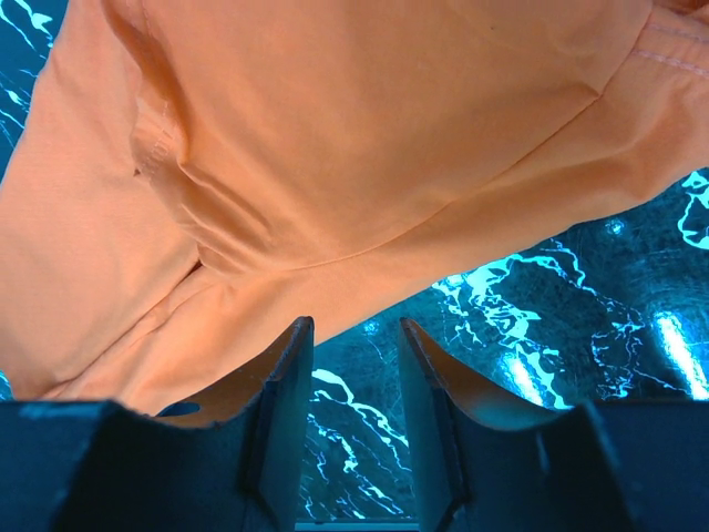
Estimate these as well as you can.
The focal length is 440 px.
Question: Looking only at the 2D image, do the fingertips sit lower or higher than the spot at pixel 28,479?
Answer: Higher.

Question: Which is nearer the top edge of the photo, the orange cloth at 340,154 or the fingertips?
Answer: The orange cloth at 340,154.

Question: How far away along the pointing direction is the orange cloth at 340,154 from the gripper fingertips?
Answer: 0.076 m.

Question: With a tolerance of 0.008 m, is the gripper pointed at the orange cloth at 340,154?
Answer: No.

